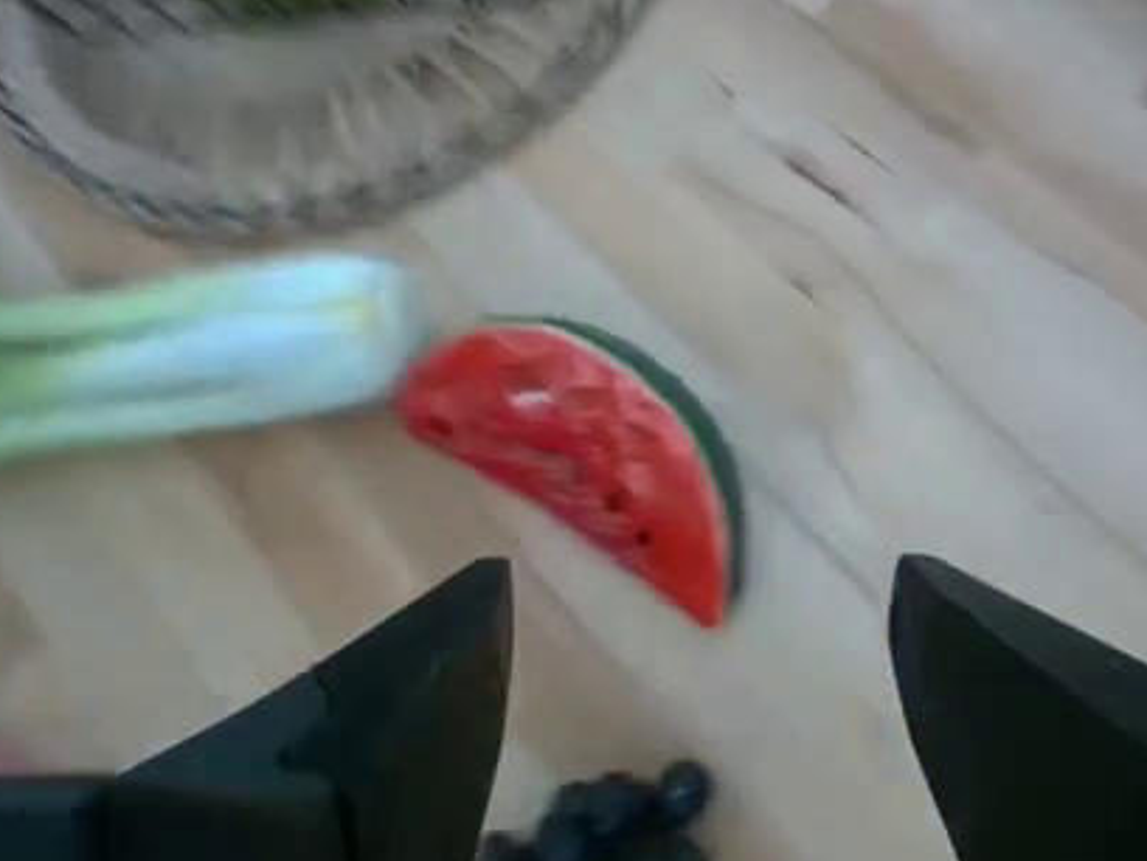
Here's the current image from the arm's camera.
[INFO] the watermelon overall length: 0.12 m.
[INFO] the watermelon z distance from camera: 0.31 m.
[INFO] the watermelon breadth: 0.06 m.
